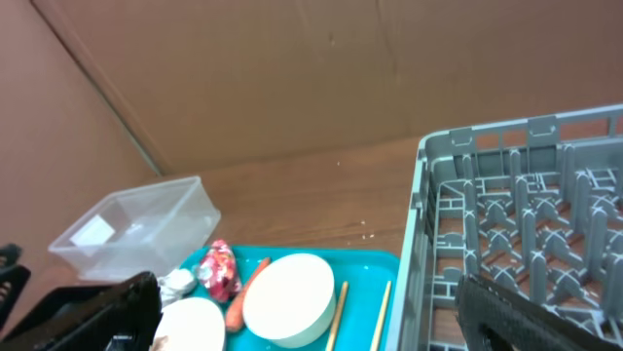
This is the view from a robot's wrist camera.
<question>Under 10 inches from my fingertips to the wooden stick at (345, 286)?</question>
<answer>No.</answer>
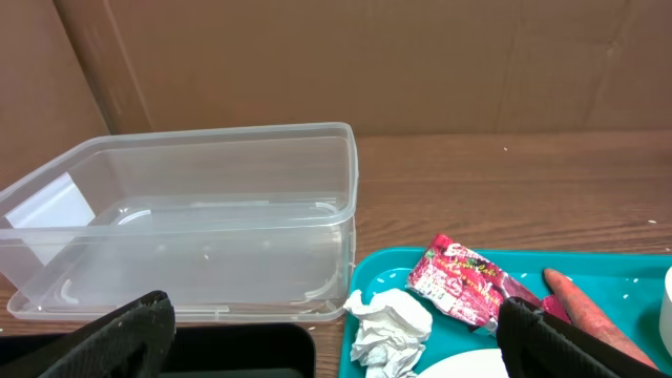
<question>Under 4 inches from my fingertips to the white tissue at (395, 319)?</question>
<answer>No.</answer>
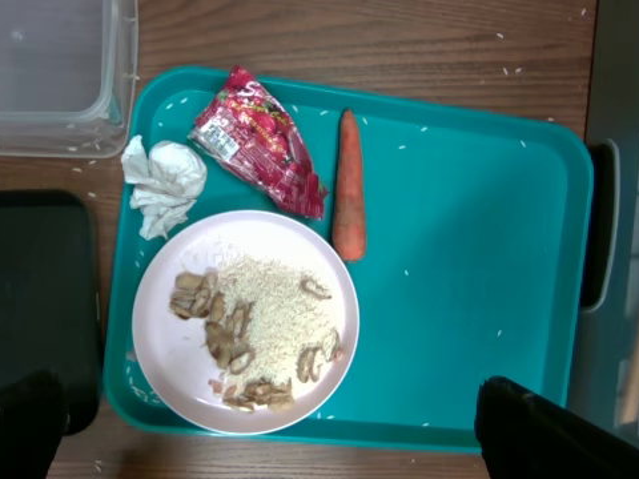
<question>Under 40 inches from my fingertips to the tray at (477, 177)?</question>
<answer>Yes.</answer>
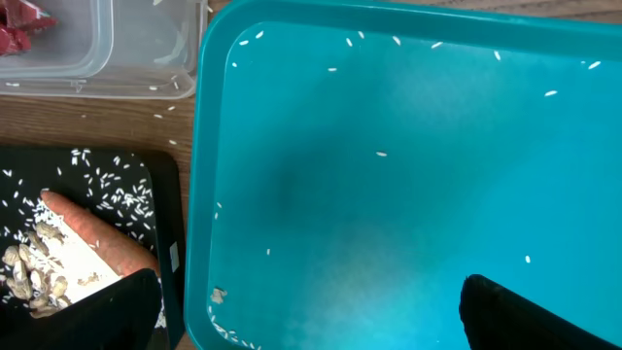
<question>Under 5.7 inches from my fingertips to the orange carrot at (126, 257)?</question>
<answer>No.</answer>
